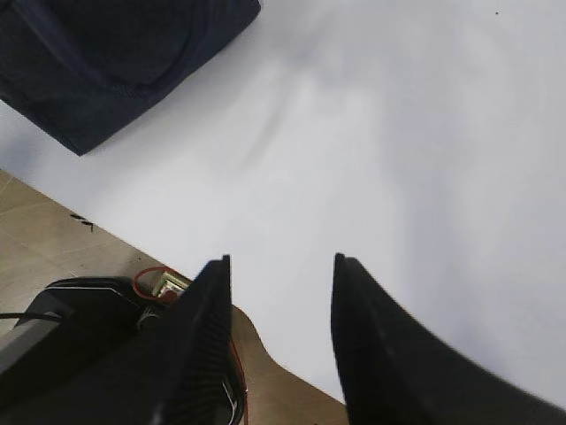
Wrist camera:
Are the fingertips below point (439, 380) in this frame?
No.

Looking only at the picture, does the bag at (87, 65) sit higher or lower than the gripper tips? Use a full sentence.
In the picture, the bag at (87, 65) appears higher than the gripper tips.

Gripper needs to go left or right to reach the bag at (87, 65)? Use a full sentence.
Measured against the claw, the bag lies left.

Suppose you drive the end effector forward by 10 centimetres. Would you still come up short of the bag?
Yes.

